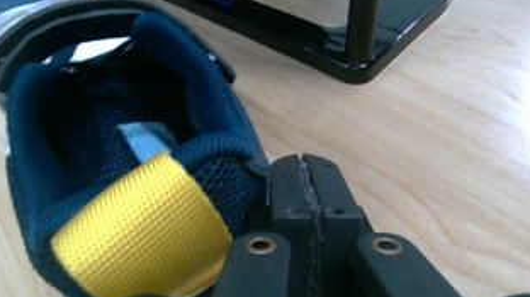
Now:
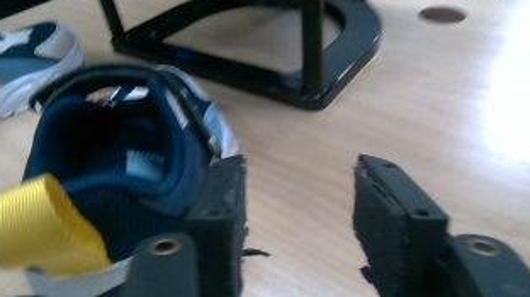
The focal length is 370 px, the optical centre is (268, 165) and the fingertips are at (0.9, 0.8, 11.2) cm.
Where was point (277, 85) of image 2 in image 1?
[314, 45]
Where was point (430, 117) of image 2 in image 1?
[506, 108]
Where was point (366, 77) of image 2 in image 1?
[429, 42]
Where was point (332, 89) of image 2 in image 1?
[383, 55]
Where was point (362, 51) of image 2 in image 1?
[430, 6]
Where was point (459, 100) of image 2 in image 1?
out of view
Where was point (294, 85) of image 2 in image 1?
[335, 47]
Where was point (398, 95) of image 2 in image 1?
[468, 73]
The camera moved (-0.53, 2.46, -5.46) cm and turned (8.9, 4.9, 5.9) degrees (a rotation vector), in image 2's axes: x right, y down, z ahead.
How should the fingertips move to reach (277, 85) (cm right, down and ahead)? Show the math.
In image 1: (314, 45)
Lens distortion: small
Without the rotation = (314, 45) rotated by (-8.9, -4.9, -5.9) degrees = (272, 104)
Disparity in y = 104 − 85 = 19 px
Pixels from centre = 104 − 165 = -61 px
Depth = (focal length × move down − pixels from centre × move ahead) ÷ disparity = (370 × 2.46 − (-61) × (-5.46)) ÷ 19 = (910.2 − 333.06) ÷ 19 = 577.14 ÷ 19 = 30.4 cm
Right of the camera = (x − centre x) × depth ÷ focal length = (277 − 268) × 30.4 ÷ 370 = 0.7 cm
Down from the camera = (y − centre y) × depth ÷ focal length = (85 − 165) × 30.4 ÷ 370 = -6.6 cm
Offset = (right, down, depth) − fingertips = (0.7, -6.6, 30.4) − (0.9, 0.8, 11.2) = (-0.2, -7.4, 19.2) cm
Is that point where the fingertips would close? no
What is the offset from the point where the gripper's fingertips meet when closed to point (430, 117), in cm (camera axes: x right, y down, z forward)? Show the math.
In image 1: (506, 108)
Lens distortion: small
Without the rotation = (506, 108) rotated by (-8.9, -4.9, -5.9) degrees = (457, 146)
Disparity in y = 146 − 117 = 29 px
Pixels from centre = 146 − 165 = -19 px
Depth = (focal length × move down − pixels from centre × move ahead) ÷ disparity = (370 × 2.46 − (-19) × (-5.46)) ÷ 29 = (910.2 − 103.74) ÷ 29 = 806.46 ÷ 29 = 27.8 cm
Right of the camera = (x − centre x) × depth ÷ focal length = (430 − 268) × 27.8 ÷ 370 = 12.2 cm
Down from the camera = (y − centre y) × depth ÷ focal length = (117 − 165) × 27.8 ÷ 370 = -3.6 cm
Offset = (right, down, depth) − fingertips = (12.2, -3.6, 27.8) − (0.9, 0.8, 11.2) = (11.3, -4.4, 16.6) cm
Is that point where the fingertips would close? no
